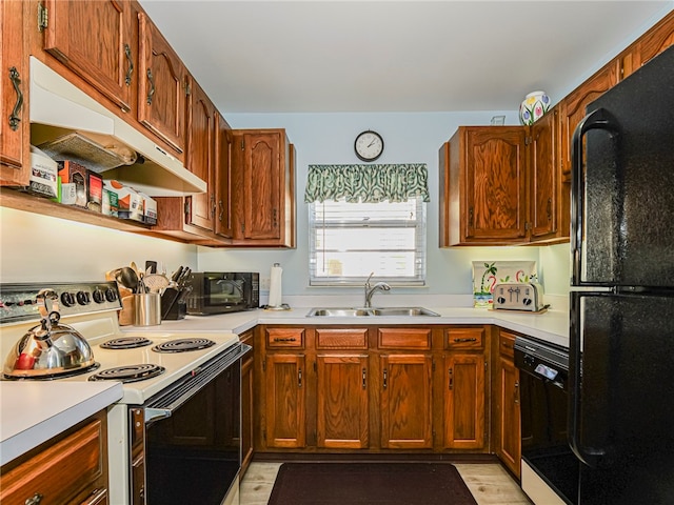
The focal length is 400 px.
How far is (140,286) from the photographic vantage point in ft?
6.77

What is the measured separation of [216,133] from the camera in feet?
8.36

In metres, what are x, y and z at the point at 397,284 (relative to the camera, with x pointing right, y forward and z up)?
(0.47, 3.14, -0.25)

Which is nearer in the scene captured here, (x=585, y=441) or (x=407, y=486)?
(x=585, y=441)

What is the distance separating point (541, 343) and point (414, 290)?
1.31 meters

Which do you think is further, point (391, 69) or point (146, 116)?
point (391, 69)

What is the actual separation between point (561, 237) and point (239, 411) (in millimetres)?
2051

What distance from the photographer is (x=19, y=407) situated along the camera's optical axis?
85 cm

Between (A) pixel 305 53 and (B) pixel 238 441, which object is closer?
(B) pixel 238 441

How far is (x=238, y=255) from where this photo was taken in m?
3.18

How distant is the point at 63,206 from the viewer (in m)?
1.35

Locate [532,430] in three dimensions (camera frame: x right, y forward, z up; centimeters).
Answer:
(89, 183, -82)

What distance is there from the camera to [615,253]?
973mm

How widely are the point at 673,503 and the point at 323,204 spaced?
2675mm

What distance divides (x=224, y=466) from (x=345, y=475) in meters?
0.96

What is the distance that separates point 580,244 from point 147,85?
168 centimetres

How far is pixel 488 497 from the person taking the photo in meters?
2.11

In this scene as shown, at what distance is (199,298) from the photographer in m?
2.59

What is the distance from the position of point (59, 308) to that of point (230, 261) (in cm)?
167

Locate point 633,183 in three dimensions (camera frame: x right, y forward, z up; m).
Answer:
(0.68, 0.92, 0.16)

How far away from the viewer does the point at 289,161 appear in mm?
2990

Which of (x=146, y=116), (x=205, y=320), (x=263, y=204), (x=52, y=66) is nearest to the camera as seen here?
(x=52, y=66)

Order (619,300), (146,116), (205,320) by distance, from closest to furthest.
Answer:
(619,300), (146,116), (205,320)
